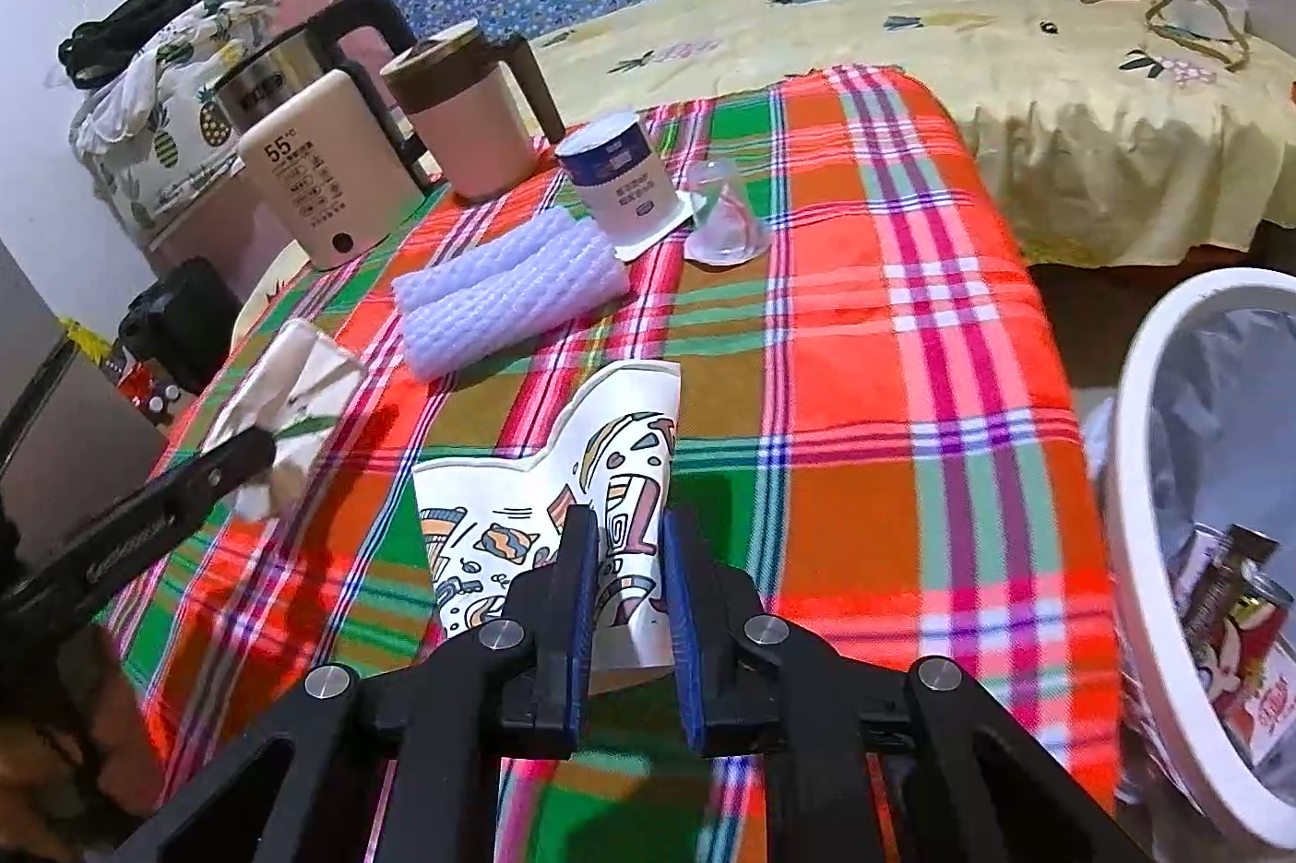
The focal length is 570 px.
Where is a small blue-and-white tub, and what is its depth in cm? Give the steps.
Location: (623, 183)
Edges: (585, 207), (661, 161)
Apparent size = sqrt((661 - 585)^2 + (207 - 161)^2) = 89 px
Real size: about 4.6 cm
Distance from the camera = focal length * real size / apparent size = 570 * 4.6 / 89 = 29.5 cm
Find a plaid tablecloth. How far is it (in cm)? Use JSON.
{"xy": [867, 344], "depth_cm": 19.6}
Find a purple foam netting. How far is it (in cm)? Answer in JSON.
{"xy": [507, 289], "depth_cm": 25.6}
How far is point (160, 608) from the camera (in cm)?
23.7
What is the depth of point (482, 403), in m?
0.25
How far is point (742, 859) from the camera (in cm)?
10.0
